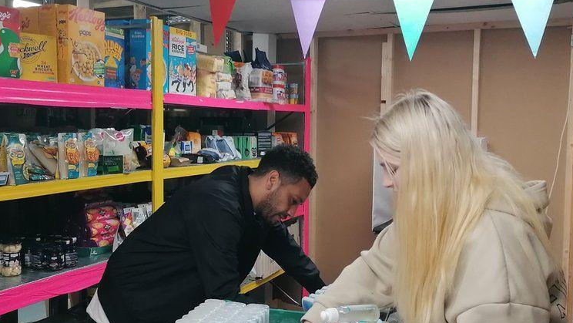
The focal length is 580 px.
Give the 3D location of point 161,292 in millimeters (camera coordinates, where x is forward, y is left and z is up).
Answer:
(2297, 496, -519)

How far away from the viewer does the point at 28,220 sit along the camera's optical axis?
9.44ft

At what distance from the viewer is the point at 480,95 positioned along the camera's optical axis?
14.7ft

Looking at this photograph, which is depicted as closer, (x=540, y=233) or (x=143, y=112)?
(x=540, y=233)

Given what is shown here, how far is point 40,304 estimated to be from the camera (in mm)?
3062

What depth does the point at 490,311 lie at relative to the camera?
3.79ft

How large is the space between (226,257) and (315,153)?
117 inches

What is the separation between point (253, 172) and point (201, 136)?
4.44 feet

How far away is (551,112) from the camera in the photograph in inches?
169

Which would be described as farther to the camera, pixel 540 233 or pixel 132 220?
pixel 132 220

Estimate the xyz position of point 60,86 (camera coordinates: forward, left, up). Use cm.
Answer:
(238, 92, 31)

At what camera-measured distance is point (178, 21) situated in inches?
159

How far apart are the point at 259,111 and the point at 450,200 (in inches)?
143

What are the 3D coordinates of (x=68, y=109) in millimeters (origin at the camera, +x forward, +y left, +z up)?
(3108, 1162, 279)

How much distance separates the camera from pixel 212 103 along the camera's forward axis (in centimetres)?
347

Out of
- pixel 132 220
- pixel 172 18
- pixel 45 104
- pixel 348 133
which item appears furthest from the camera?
pixel 348 133

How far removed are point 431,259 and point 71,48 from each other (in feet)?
6.01

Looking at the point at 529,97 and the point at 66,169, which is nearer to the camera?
the point at 66,169

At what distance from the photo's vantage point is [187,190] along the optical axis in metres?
2.37

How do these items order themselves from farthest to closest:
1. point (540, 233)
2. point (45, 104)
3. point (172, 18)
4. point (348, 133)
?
point (348, 133) > point (172, 18) > point (45, 104) > point (540, 233)

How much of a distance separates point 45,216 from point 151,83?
85 cm

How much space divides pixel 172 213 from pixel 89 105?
0.64 metres

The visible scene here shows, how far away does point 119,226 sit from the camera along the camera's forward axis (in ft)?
9.68
